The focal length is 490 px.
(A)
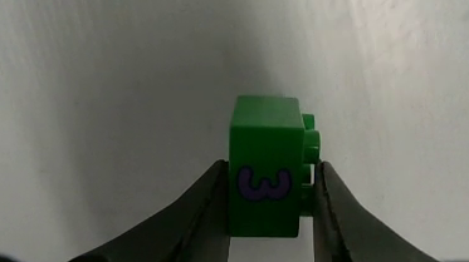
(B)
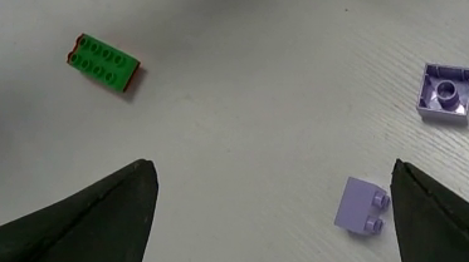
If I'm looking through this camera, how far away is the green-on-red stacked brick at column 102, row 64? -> Seen from the camera, the green-on-red stacked brick at column 102, row 64 lies at a depth of 42.0 centimetres.
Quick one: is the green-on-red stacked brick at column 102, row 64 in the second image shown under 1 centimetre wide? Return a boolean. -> false
